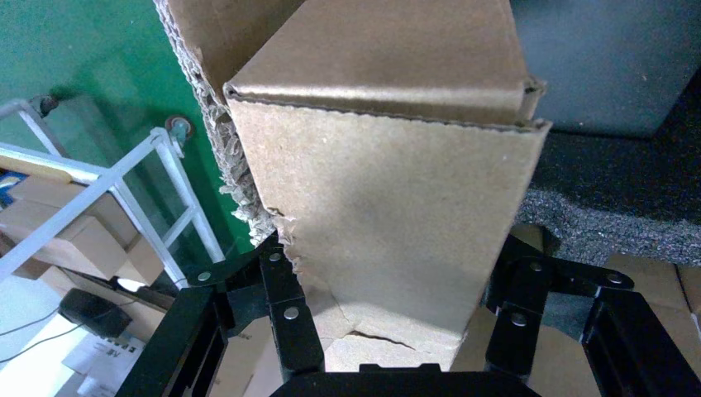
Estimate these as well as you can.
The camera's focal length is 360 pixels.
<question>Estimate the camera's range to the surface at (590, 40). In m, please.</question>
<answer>0.281 m.</answer>
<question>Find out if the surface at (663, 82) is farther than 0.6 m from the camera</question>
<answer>No.</answer>
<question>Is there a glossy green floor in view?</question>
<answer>Yes.</answer>
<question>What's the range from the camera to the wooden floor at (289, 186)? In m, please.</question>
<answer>I can't tell, because I don't see any wooden floor.</answer>
